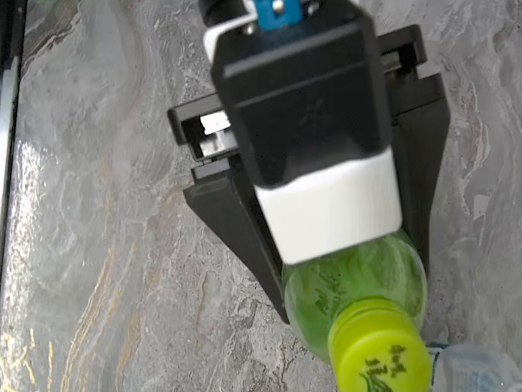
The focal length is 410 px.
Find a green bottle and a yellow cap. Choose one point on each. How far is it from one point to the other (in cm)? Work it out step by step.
Green bottle: pixel (376, 315), depth ≈ 13.3 cm
Yellow cap: pixel (380, 358), depth ≈ 12.6 cm
Gap in the image plane ≈ 1.1 cm
Depth gap = 13.3 − 12.6 = 0.7 cm
Distance = √(gap in the image plane² + depth gap²) = √(1.1² + 0.7²) = 1.3 cm
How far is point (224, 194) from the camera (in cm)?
17.6
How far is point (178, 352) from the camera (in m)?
0.36
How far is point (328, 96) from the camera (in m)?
0.09
